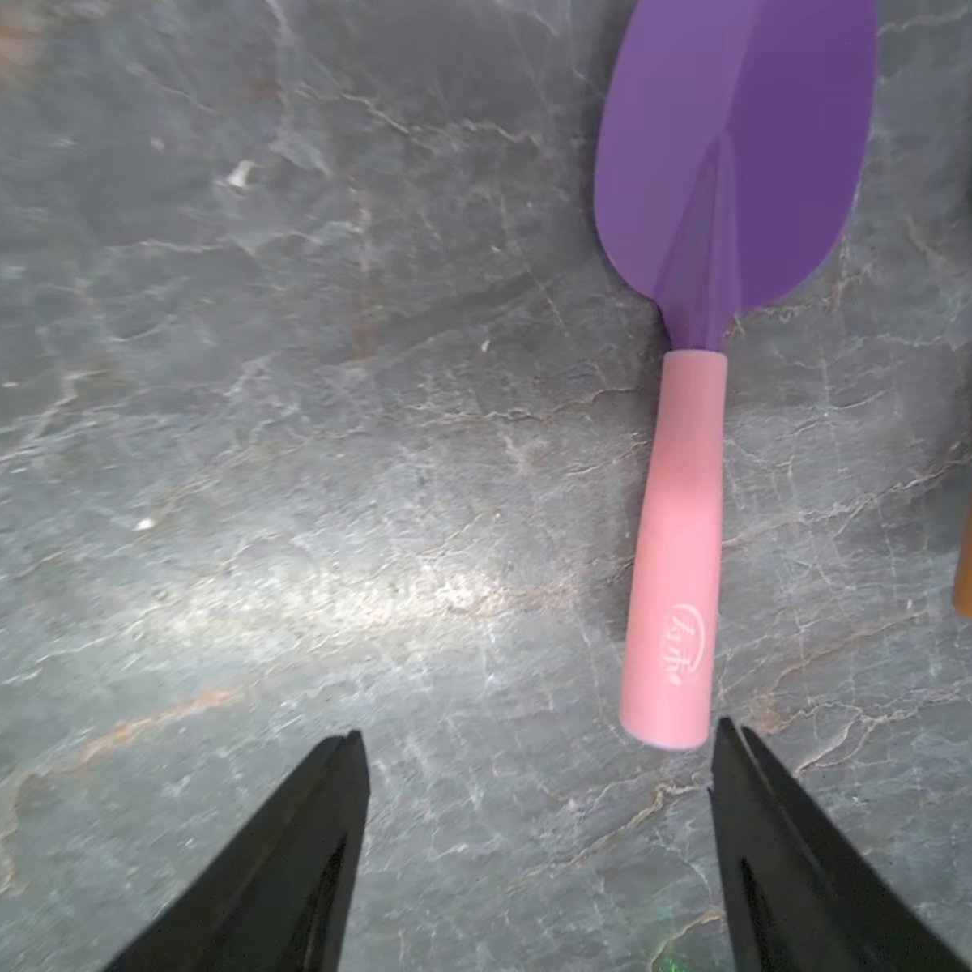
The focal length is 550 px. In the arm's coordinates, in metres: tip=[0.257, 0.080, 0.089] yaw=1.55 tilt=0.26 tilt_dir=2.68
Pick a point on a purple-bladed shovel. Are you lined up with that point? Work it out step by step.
Purple-bladed shovel: at (743, 86)
Where the gripper would land: (503, 579)
Gap right in the image: about 0.060 m
Gap up in the image: about 0.130 m
Image right, in the arm's axes = (cos(yaw), sin(yaw)) = (cos(1.55), sin(1.55)) = (0.021, 1.000)
Image up, in the arm's axes = (-sin(yaw), cos(yaw)) = (-1.000, 0.021)
Move = gap right * image right + gap up * image up = 0.060 * (0.021, 1.000) + 0.130 * (-1.000, 0.021) = (-0.129, 0.063) m
Target = tip + move = (0.257, 0.080) + (-0.129, 0.063) = (0.128, 0.143) m
Distance to move = sqrt((-0.129)^2 + 0.063^2) = 0.144 m
Lined up (within 0.02 m)? 0.144 >= 0.02, so no
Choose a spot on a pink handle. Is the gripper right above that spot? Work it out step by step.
Pink handle: at (672, 619)
Where the gripper would land: (503, 579)
Gap right in the image: about 0.043 m
Gap up in the image: about 0.003 m
Image right, in the arm's axes = (cos(yaw), sin(yaw)) = (cos(1.55), sin(1.55)) = (0.021, 1.000)
Image up, in the arm's axes = (-sin(yaw), cos(yaw)) = (-1.000, 0.021)
Move = gap right * image right + gap up * image up = 0.043 * (0.021, 1.000) + 0.003 * (-1.000, 0.021) = (-0.002, 0.043) m
Target = tip + move = (0.257, 0.080) + (-0.002, 0.043) = (0.255, 0.123) m
Distance to move = sqrt((-0.002)^2 + 0.043^2) = 0.043 m
Lined up (within 0.02 m)? 0.043 >= 0.02, so no
